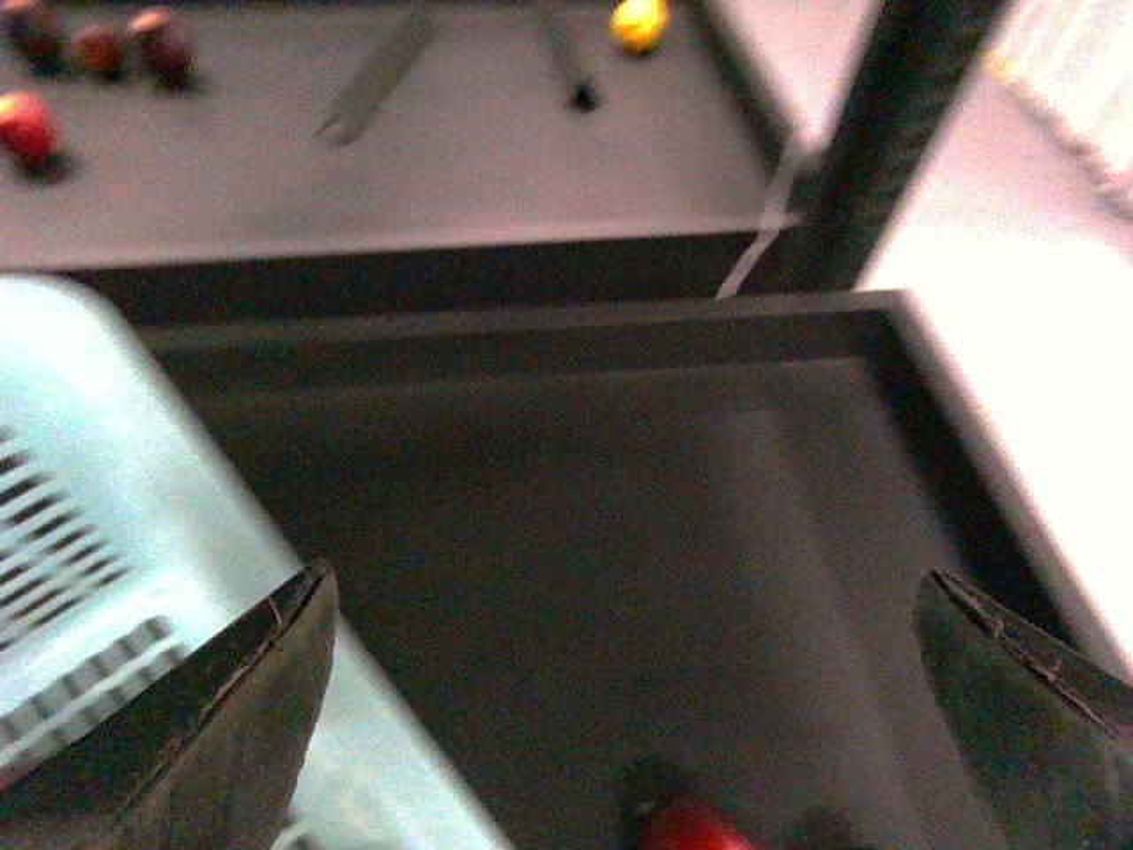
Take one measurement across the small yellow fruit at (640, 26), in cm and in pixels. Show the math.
True span ≈ 8.2 cm
Opposite edges: (611, 26), (666, 26)
Span in pixels = 666 - 611 = 55 px
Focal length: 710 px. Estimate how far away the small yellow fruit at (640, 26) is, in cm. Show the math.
Distance = focal length * true span / span in pixels = 710 * 8.2 / 55 = 105.9 cm
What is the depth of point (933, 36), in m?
0.498
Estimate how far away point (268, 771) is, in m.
0.081
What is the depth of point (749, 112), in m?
0.910
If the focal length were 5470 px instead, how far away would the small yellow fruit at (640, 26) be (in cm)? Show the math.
Distance = focal length * true span / span in pixels = 5470 * 8.2 / 55 = 815.5 cm
